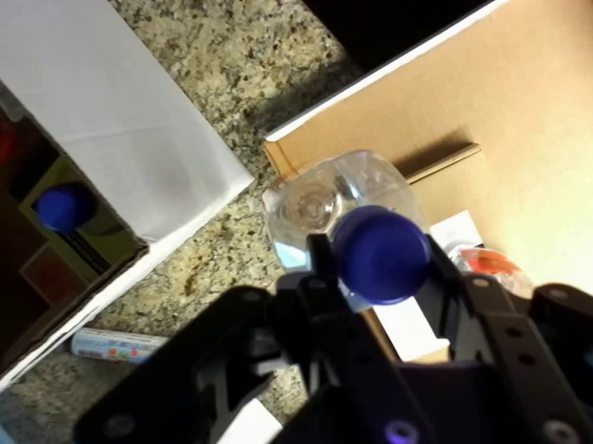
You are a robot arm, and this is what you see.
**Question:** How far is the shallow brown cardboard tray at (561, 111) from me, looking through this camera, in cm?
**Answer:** About 42.8 cm.

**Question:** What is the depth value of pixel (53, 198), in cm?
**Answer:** 28.0 cm from the camera.

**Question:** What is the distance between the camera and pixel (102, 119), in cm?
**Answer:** 29.3 cm.

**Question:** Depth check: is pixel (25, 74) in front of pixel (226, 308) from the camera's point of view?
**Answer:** no

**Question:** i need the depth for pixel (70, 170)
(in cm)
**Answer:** Around 47.7 cm.

